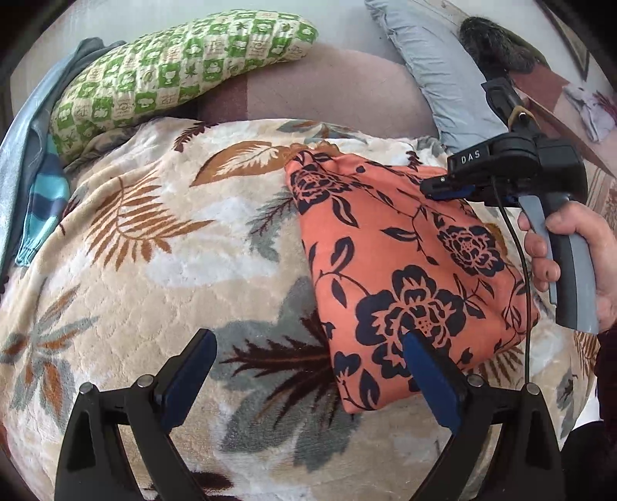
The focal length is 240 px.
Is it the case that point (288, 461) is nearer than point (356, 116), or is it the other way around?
point (288, 461)

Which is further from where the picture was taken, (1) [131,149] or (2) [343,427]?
(1) [131,149]

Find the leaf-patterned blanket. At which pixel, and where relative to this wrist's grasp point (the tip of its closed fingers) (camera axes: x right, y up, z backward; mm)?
[154,270], offset (-132, 30, -44)

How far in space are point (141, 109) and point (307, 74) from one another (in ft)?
1.04

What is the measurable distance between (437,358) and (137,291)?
21.0 cm

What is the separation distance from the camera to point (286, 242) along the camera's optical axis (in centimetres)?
22.1

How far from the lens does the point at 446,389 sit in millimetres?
64

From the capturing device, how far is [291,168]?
0.25m

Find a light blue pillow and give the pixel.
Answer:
[444,77]

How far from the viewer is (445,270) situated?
161mm

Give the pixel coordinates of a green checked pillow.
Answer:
[174, 69]

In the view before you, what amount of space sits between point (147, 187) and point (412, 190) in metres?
0.32

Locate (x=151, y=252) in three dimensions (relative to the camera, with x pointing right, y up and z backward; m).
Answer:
(-0.145, 0.012, -0.185)

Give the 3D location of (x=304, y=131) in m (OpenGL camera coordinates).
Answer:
(-0.005, 0.240, -0.375)

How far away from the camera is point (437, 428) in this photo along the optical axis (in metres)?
0.12

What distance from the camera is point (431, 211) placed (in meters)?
0.22

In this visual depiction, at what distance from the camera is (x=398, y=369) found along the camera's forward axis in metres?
0.12

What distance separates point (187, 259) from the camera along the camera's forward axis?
18.9 centimetres

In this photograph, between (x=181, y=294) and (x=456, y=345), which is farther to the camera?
(x=181, y=294)

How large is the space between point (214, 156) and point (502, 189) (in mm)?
370
